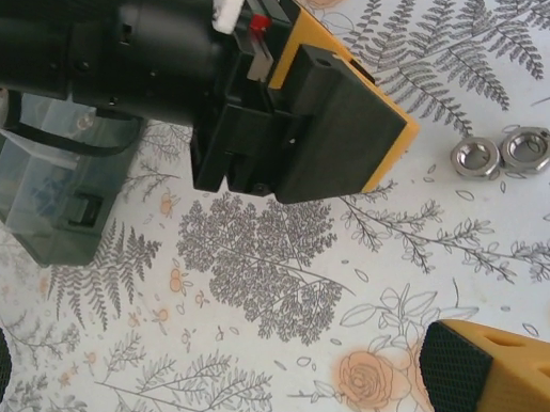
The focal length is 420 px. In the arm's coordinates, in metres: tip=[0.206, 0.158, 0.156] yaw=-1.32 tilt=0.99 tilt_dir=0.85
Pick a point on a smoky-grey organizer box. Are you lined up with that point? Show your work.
Smoky-grey organizer box: at (42, 189)
Where the gripper would land, going straight down: (413, 327)
Offset right in the picture: about -0.287 m
Offset up in the picture: about 0.115 m
Picture right, in the arm's axes = (cos(yaw), sin(yaw)) = (cos(-1.32), sin(-1.32)) = (0.248, -0.969)
Picture up, in the arm's axes = (-sin(yaw), cos(yaw)) = (0.969, 0.248)
Move = offset right * picture right + offset up * picture up = -0.287 * (0.248, -0.969) + 0.115 * (0.969, 0.248) = (0.040, 0.307) m
New position = tip + move = (0.206, 0.158) + (0.040, 0.307) = (0.246, 0.465) m
Distance to move = sqrt(0.040^2 + 0.307^2) = 0.310 m
Lined up (within 0.02 m)? 0.310 >= 0.02, so no
